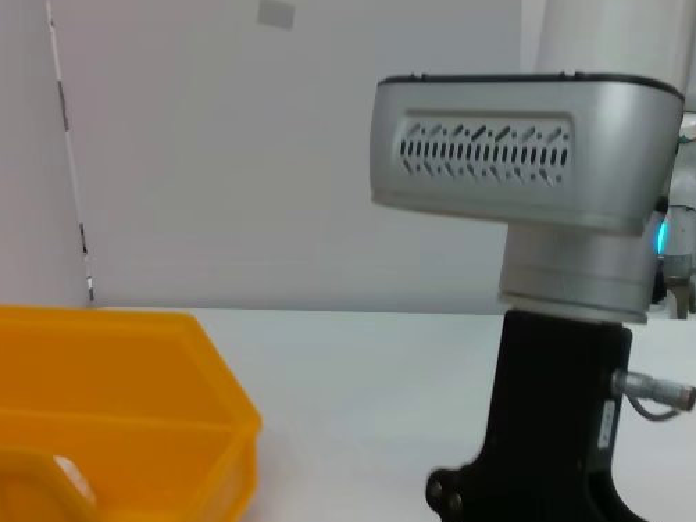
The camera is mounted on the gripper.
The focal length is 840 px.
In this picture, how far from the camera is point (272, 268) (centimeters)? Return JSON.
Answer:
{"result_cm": 78.8}
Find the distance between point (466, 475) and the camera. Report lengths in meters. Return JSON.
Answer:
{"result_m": 0.325}
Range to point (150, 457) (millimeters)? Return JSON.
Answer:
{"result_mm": 465}
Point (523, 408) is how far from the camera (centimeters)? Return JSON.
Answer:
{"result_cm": 31.1}
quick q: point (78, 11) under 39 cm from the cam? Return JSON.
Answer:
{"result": false}
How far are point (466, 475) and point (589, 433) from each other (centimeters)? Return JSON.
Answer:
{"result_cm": 5.3}
